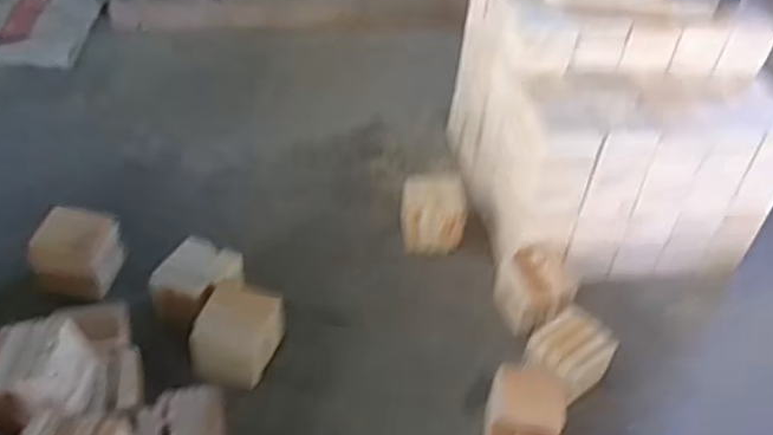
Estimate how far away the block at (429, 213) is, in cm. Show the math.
Endpoints: (432, 172), (432, 255)
Real span ≈ 14.3 cm
Apparent span = 255 - 172 = 83 px
Focal length ≈ 730 px
Depth = focal length * real span / apparent span = 730 * 14.3 / 83 = 125.8 cm
